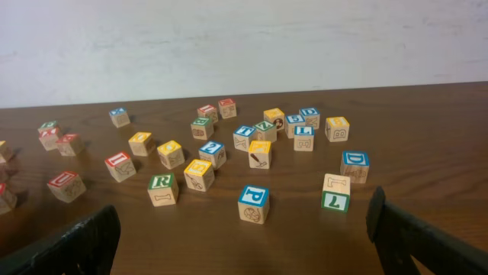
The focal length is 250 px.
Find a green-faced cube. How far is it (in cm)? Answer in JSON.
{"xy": [163, 184], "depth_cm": 31.7}
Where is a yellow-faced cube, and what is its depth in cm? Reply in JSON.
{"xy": [336, 123], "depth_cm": 40.4}
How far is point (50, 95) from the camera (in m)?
0.665
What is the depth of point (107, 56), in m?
0.597
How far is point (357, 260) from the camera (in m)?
0.243
